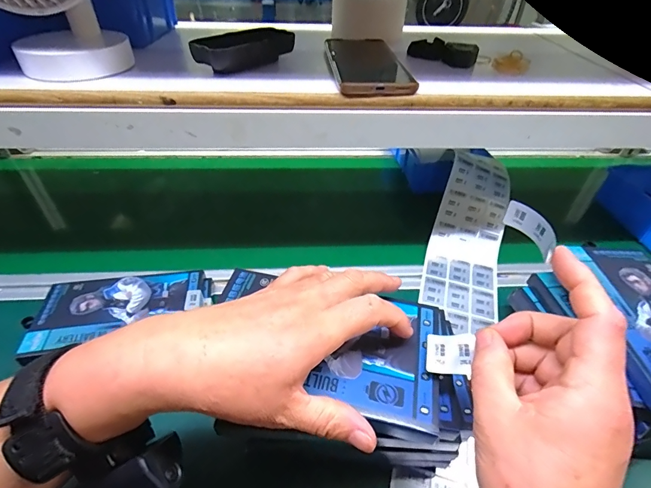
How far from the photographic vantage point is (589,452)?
6.26 inches

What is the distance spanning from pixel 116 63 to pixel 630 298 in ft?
1.81

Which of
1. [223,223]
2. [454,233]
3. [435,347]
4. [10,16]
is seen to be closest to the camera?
[435,347]

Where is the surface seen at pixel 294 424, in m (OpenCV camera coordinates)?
(-0.017, 0.101, 0.204)

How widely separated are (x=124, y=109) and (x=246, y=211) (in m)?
0.28

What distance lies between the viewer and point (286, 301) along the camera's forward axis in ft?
0.73

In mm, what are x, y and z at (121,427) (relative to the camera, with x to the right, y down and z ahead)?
(-113, 102, 204)

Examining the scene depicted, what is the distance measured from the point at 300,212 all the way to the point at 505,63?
0.36 meters

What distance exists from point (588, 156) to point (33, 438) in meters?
0.93

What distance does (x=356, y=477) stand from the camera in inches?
12.69

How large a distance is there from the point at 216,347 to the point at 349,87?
0.26 meters

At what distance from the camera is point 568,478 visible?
0.16m

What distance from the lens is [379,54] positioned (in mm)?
462

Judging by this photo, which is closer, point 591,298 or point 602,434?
point 602,434

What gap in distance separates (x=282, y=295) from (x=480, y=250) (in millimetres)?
373

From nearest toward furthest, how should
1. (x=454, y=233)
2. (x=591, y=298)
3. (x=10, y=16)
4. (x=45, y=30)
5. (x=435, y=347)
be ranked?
1. (x=591, y=298)
2. (x=435, y=347)
3. (x=10, y=16)
4. (x=45, y=30)
5. (x=454, y=233)

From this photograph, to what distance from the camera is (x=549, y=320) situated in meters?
0.22

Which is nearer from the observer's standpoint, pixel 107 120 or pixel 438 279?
pixel 107 120

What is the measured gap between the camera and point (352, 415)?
21.0 centimetres

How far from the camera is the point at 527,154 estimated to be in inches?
28.92

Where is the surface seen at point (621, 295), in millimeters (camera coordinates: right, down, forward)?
(273, 47, 338)

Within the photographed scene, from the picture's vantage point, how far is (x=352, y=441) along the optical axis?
0.21 meters

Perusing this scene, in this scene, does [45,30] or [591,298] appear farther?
[45,30]
